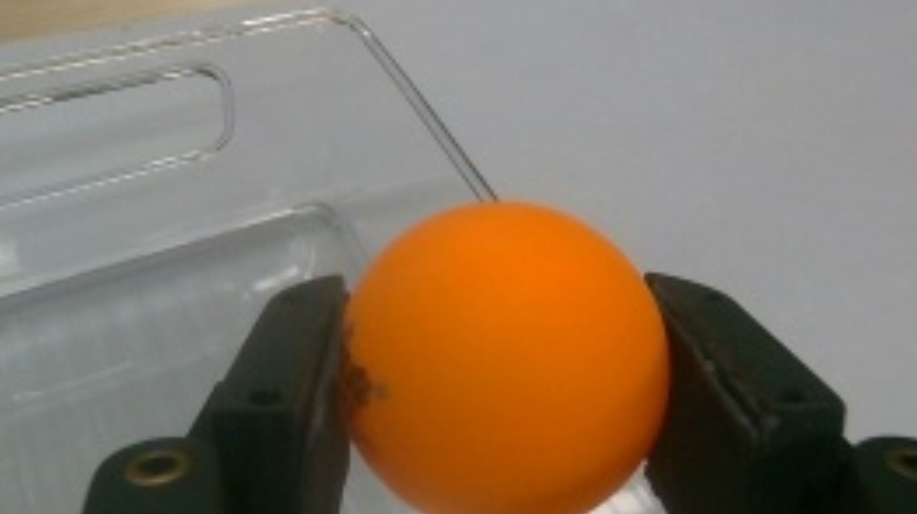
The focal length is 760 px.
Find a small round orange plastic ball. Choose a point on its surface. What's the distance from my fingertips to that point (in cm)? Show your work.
Where the fingertips would meet: at (485, 340), depth ≈ 11.4 cm
Small round orange plastic ball: at (505, 337), depth ≈ 7.1 cm
Forward = object depth − fingertip depth = 7.1 − 11.4 = -4.3 cm
Right of the fingertips ≈ -0.2 cm
Down from the fingertips ≈ -0.3 cm
Total distance = √(forward² + right² + down²) = √((-4.3)² + (-0.2)² + (-0.3)²) = 4.3 cm
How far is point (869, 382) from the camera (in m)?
0.255
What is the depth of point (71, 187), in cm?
25.7
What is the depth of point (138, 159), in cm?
26.7
